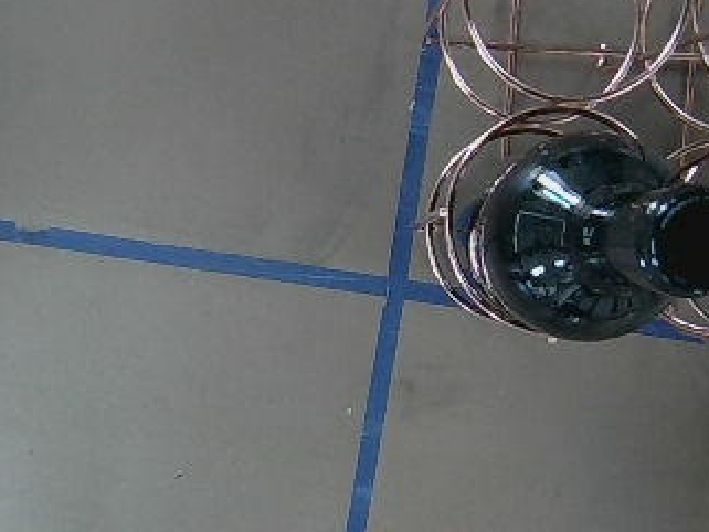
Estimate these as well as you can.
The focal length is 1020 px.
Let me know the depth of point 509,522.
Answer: The depth is 20.1 inches.
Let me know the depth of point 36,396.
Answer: The depth is 19.7 inches.
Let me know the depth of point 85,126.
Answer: The depth is 19.7 inches.
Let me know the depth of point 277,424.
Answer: The depth is 19.9 inches.
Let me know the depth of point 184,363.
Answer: The depth is 19.8 inches.
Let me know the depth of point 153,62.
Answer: The depth is 19.7 inches.
